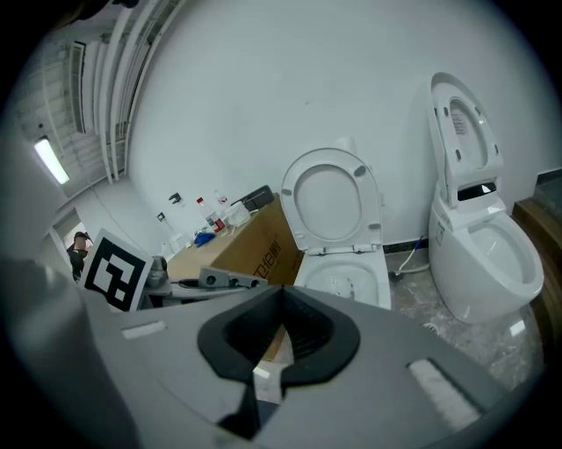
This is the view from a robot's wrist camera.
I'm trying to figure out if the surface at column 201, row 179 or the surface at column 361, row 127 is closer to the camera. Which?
The surface at column 361, row 127.

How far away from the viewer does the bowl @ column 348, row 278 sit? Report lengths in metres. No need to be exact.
0.53 m.

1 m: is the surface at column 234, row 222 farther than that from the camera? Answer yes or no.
No.

